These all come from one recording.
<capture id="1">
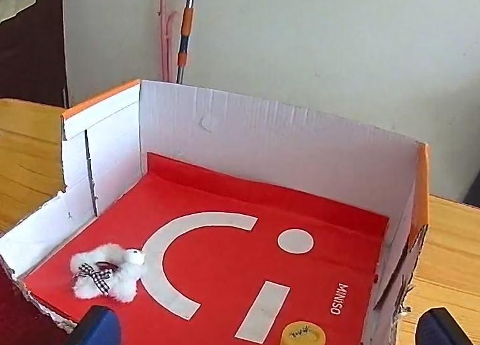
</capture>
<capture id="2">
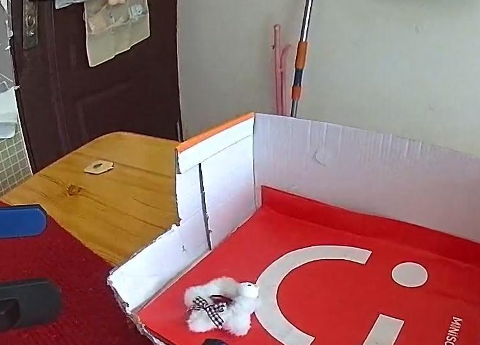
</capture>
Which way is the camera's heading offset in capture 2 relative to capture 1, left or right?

left

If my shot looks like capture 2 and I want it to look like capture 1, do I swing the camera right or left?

right

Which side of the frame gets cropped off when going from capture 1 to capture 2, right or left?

right

